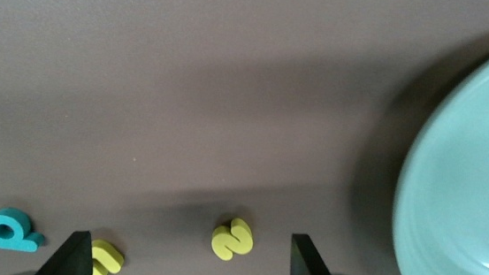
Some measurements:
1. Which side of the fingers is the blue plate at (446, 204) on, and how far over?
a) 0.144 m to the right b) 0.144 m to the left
a
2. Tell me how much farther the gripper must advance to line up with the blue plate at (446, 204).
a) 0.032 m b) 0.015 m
a
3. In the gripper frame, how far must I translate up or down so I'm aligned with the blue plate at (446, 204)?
0.005 m up
